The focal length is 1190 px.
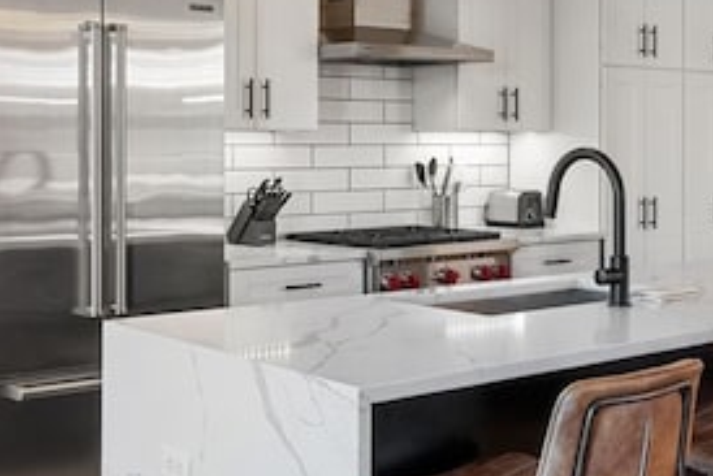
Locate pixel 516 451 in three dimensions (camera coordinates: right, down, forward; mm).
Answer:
(361, 476, 2704)

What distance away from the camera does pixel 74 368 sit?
13.2 ft

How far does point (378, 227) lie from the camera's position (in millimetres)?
5388

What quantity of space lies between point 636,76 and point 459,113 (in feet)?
3.01

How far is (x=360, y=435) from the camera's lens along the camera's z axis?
6.56 feet

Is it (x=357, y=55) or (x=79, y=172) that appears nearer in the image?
(x=79, y=172)

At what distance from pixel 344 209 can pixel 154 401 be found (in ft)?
9.37

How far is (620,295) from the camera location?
290 cm

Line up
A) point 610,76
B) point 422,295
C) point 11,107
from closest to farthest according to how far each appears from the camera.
point 422,295 → point 11,107 → point 610,76

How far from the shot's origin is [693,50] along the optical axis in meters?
5.80

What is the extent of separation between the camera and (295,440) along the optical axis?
214 centimetres

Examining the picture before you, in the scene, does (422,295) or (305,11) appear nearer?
(422,295)

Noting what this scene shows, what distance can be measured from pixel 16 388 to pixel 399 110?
7.60 feet

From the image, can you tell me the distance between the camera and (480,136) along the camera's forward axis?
226 inches

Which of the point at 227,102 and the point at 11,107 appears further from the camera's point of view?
the point at 227,102

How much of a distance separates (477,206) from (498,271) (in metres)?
0.81

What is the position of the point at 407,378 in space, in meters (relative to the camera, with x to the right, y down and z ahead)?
(0.09, 0.24, 2.04)

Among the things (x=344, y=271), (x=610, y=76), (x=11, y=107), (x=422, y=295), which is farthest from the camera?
(x=610, y=76)

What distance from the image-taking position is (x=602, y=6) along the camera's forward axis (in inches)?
211

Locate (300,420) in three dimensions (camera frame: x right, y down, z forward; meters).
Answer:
(-0.10, 0.31, 2.12)

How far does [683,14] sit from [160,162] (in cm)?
292

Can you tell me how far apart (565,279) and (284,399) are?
145 centimetres

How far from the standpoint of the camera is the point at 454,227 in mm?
5472
